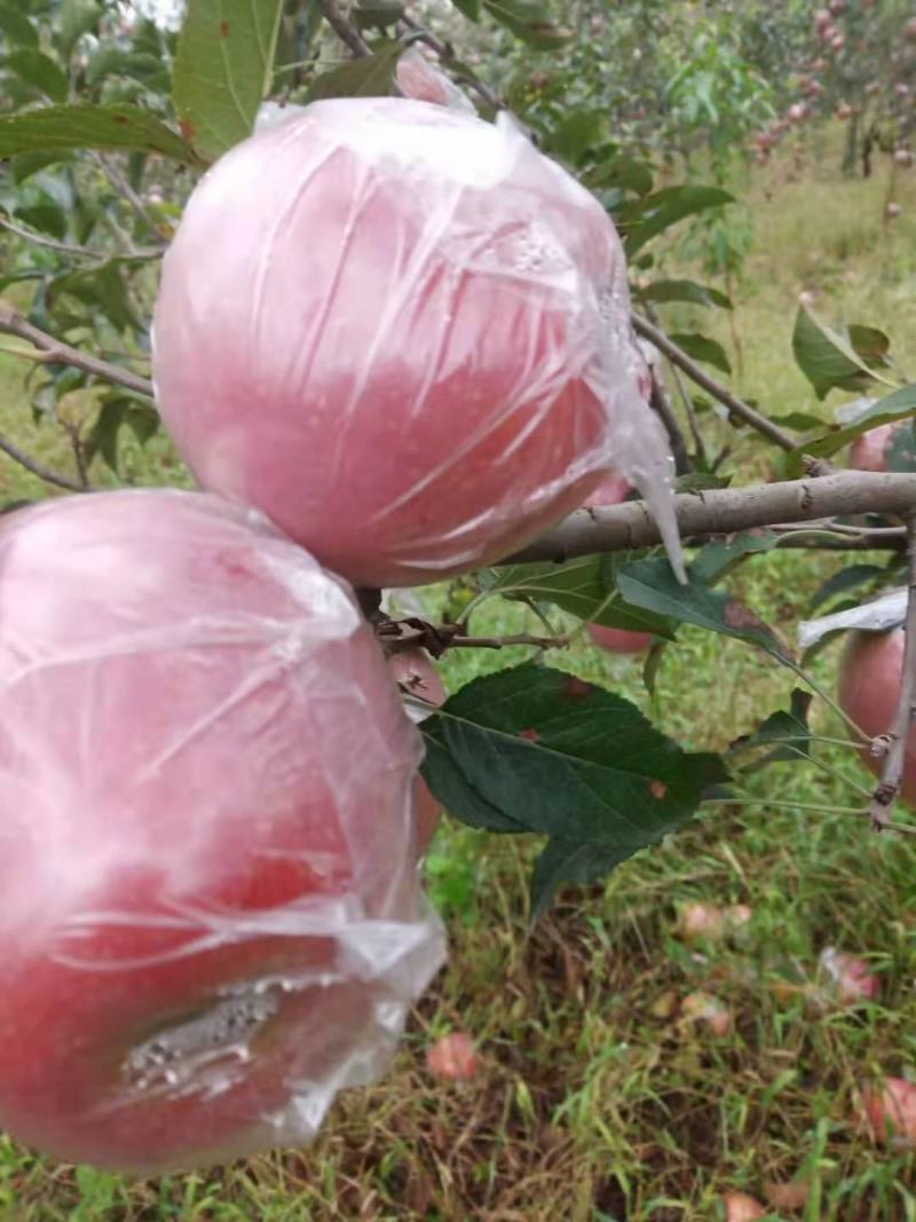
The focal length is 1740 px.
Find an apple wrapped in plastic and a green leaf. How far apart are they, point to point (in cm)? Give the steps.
Apple wrapped in plastic: at (403, 340), depth ≈ 28.4 cm
Green leaf: at (561, 767), depth ≈ 35.7 cm
Difference in the image plane ≈ 8.2 cm
Depth difference = 35.7 - 28.4 = 7.3 cm
Straight-line distance = sqrt(difference in the image plane^2 + depth difference^2) = sqrt(8.2^2 + 7.3^2) = 11.0 cm
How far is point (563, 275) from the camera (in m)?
0.29
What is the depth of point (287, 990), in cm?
27.5
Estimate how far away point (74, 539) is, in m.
0.28
